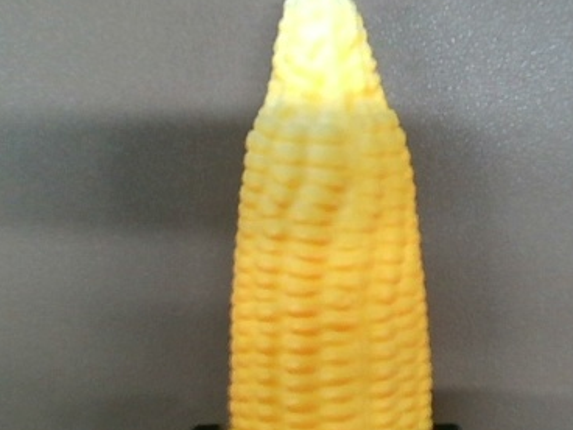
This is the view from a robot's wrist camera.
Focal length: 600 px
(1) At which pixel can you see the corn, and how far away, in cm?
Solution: x=326, y=338, 12.7 centimetres
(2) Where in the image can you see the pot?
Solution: I can't find the pot in this picture.
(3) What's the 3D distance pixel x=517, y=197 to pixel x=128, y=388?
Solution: 11.7 centimetres
